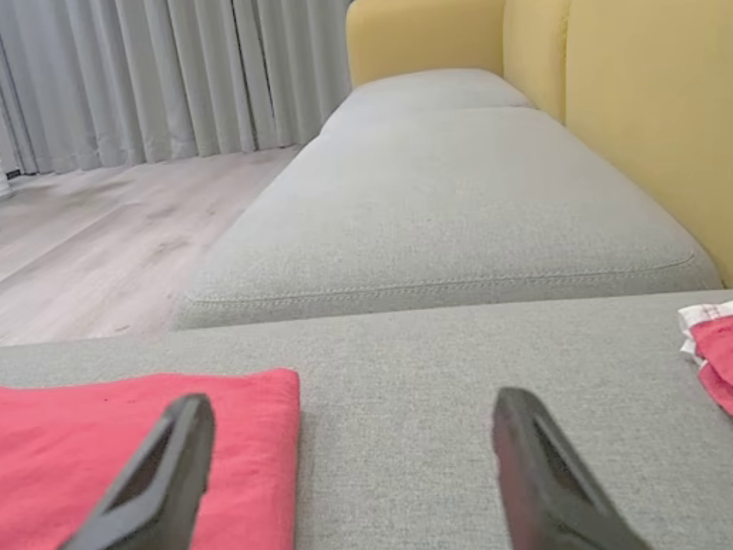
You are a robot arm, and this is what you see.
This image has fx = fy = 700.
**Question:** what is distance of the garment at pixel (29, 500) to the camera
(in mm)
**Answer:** about 252 millimetres

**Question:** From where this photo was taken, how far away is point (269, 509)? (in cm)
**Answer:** about 25.1 centimetres

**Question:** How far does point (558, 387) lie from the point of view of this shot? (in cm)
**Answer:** about 35.6 centimetres

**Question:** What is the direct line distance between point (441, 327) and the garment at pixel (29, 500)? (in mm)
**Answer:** about 275 millimetres

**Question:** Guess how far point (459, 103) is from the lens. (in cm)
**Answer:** about 176.4 centimetres

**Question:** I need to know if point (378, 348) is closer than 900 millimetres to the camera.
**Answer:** yep

